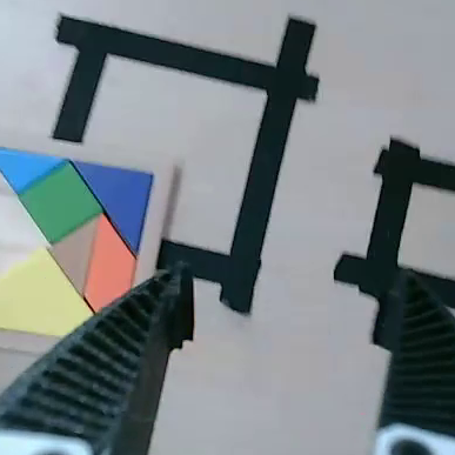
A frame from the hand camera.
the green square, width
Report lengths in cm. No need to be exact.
3
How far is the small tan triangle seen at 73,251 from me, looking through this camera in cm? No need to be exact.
30
